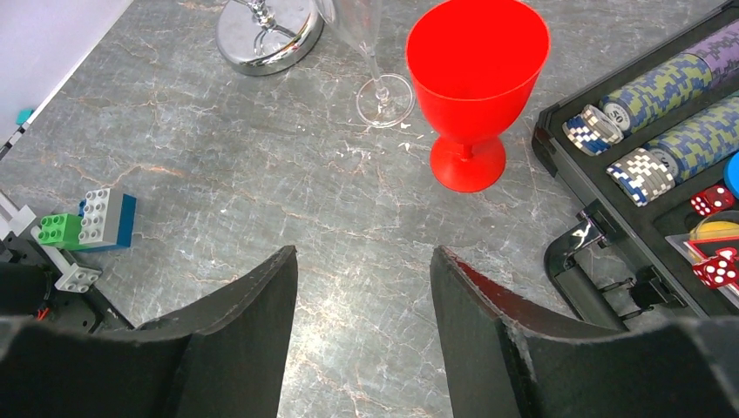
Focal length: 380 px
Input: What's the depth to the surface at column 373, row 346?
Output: The distance from the camera to the surface at column 373, row 346 comes out to 35.2cm.
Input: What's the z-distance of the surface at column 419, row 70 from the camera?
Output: Measured from the camera, the surface at column 419, row 70 is 25.5cm away.
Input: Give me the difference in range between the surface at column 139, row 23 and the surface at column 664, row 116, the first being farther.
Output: The extra depth of the surface at column 139, row 23 over the surface at column 664, row 116 is 25.9cm.
